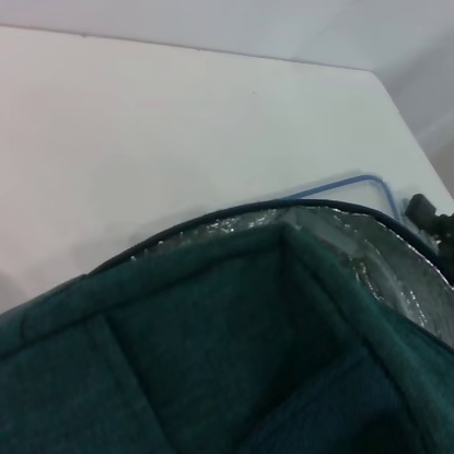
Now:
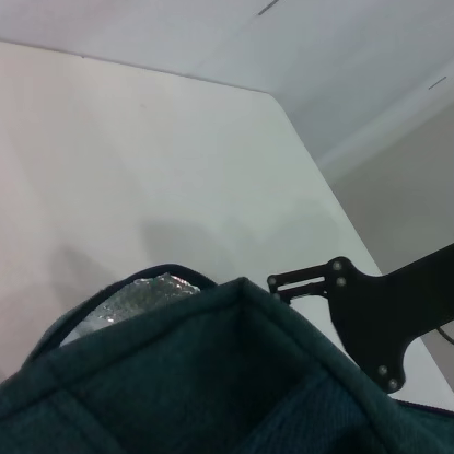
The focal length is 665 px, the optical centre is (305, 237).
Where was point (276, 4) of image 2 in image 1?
out of view
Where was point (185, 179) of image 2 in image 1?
[291, 160]
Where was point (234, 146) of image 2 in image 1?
[336, 125]
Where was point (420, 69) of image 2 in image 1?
out of view
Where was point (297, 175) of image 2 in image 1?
[396, 151]
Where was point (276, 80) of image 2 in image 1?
[375, 58]
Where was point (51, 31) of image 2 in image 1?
[172, 28]
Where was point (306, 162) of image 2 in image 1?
[406, 137]
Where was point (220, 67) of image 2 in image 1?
[322, 49]
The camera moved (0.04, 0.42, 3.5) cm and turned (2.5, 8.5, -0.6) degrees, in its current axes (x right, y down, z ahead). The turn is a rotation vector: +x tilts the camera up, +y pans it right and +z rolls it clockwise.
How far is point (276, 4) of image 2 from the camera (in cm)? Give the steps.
Match in image 1: out of view, so can't triangulate
Depth ≈ 64.7 cm
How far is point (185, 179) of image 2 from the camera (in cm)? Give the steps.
Match in image 1: (291, 160)
Lens distortion: small
Corrected for the turn = (291, 160) rotated by (-2.5, -8.5, 0.6) degrees = (192, 188)
Disparity in y = 188 − 179 = 9 px, too small to triangulate
Depth ≈ 59.5 cm
